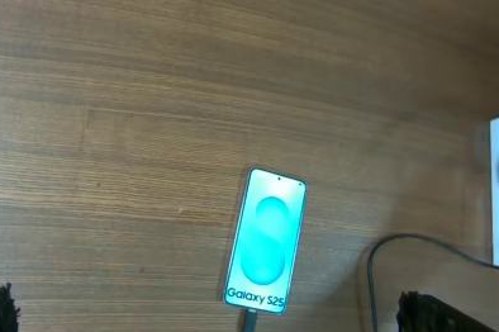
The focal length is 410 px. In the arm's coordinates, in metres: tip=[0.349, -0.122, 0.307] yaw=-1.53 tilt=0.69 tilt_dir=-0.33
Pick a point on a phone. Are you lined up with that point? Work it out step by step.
Phone: at (272, 209)
Going straight down, the gripper lands at: (119, 259)
Error right in the image ≈ 0.159 m
Error up in the image ≈ 0.054 m
Image right, in the arm's axes = (cos(yaw), sin(yaw)) = (cos(-1.53), sin(-1.53)) = (0.041, -0.999)
Image up, in the arm's axes = (-sin(yaw), cos(yaw)) = (0.999, 0.041)
Move = error right · image right + error up · image up = 0.159 · (0.041, -0.999) + 0.054 · (0.999, 0.041) = (0.060, -0.157) m
Target = tip + move = (0.349, -0.122) + (0.060, -0.157) = (0.409, -0.279) m
Distance to move = √(0.060² + (-0.157)²) = 0.168 m
Lined up (within 0.02 m)? 0.168 ≥ 0.02, so no
